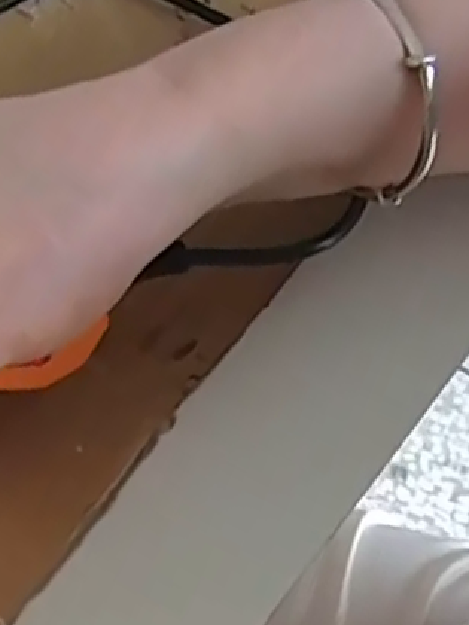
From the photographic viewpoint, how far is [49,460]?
10.06 inches

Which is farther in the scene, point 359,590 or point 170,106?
point 359,590

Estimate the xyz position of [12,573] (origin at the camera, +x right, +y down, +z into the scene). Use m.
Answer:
(-0.056, 0.065, 0.241)

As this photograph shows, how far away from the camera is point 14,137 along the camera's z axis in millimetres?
196

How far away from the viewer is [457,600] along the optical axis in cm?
44.8

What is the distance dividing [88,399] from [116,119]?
3.56 inches

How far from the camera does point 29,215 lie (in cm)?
18.7

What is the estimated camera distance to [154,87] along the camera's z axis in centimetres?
21.3

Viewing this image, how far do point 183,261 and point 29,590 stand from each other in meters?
0.091

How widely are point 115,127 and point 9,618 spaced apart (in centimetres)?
12.3

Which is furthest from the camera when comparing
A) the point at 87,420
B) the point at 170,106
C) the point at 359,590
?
the point at 359,590

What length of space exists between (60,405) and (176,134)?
0.091 metres

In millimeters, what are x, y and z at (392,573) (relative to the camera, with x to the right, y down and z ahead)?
(71, 118, 454)

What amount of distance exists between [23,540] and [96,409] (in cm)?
3.9

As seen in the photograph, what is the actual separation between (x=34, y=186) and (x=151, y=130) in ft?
0.105

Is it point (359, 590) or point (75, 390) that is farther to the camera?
point (359, 590)

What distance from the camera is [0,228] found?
18.6 cm

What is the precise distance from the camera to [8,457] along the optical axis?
9.96 inches

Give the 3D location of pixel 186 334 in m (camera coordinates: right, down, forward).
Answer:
(-0.014, 0.006, 0.276)

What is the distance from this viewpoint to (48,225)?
0.188 meters

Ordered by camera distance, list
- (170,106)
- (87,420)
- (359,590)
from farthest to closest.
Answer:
(359,590) > (87,420) > (170,106)

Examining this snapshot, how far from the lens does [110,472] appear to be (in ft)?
0.843

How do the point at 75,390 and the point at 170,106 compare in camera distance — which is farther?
the point at 75,390
